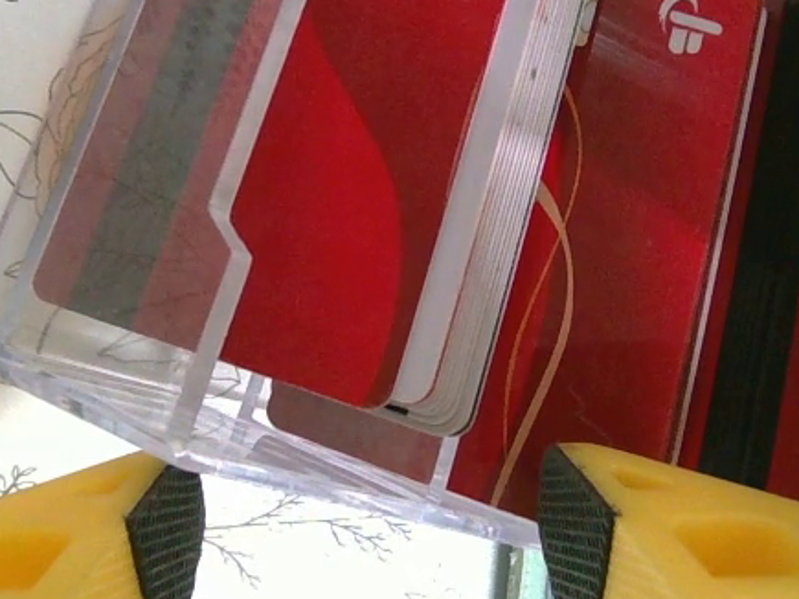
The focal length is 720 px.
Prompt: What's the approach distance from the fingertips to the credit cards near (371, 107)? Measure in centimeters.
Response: ~2.1 centimeters

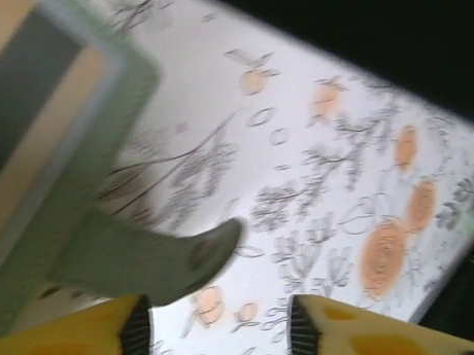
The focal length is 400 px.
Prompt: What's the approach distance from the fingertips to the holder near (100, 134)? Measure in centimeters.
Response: ~2.8 centimeters

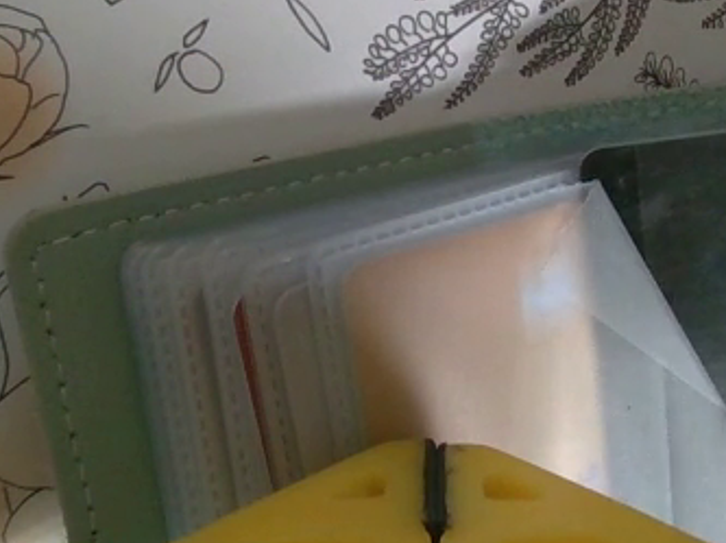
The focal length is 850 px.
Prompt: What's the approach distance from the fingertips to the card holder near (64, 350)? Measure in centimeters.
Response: ~1.0 centimeters

